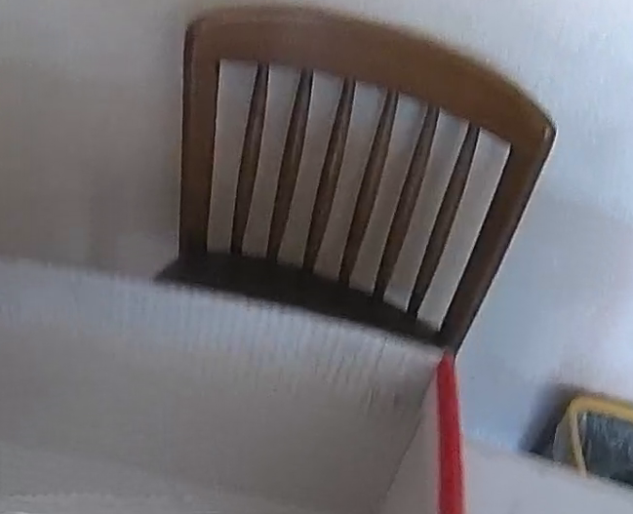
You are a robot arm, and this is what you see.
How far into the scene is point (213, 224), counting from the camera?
101.9 cm
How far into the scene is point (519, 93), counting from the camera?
80.6 cm
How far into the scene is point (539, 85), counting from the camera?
90.2 cm
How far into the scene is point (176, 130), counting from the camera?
99.3 cm
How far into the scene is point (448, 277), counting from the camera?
97.1 cm
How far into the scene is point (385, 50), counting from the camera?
84.9 cm
